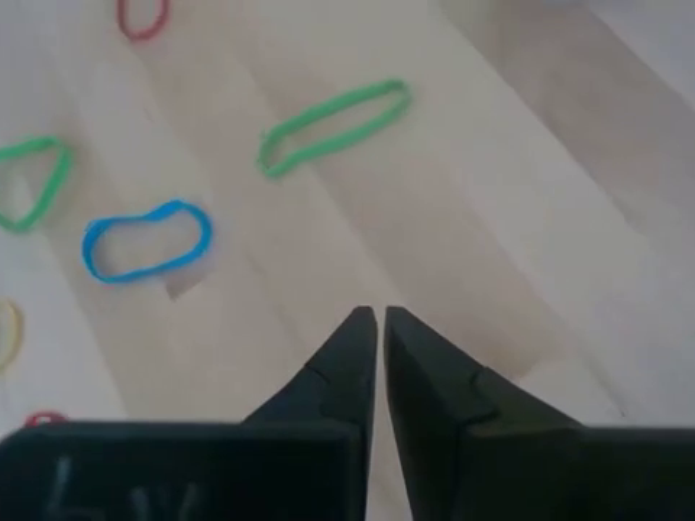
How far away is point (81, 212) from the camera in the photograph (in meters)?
0.247

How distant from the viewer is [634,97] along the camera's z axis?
0.655 ft

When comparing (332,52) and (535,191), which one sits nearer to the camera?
(535,191)

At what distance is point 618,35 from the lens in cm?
20.6

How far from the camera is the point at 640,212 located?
190 mm

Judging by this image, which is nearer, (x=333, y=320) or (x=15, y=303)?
(x=333, y=320)

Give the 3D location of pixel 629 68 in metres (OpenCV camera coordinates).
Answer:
(0.119, -0.082, 0.202)

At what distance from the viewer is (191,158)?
239 millimetres

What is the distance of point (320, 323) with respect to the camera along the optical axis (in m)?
0.209

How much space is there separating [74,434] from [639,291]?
0.660 ft

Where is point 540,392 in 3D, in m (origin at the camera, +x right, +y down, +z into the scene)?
(0.075, 0.052, 0.185)

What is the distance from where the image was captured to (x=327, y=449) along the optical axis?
0.034m

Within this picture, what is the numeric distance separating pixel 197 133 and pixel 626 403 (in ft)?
0.746

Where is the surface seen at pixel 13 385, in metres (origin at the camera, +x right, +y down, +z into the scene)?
(-0.173, 0.065, 0.236)

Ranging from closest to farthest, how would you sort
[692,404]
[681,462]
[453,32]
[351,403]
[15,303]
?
1. [681,462]
2. [351,403]
3. [692,404]
4. [453,32]
5. [15,303]

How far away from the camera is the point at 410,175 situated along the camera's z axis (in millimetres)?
213

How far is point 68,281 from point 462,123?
0.699 feet

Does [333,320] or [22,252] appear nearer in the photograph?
[333,320]

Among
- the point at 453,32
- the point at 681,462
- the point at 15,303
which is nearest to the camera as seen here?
the point at 681,462

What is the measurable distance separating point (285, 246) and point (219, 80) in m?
0.101

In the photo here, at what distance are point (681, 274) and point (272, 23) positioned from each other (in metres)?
0.221

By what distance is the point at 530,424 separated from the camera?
6.0 centimetres

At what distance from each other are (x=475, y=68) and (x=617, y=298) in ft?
0.384
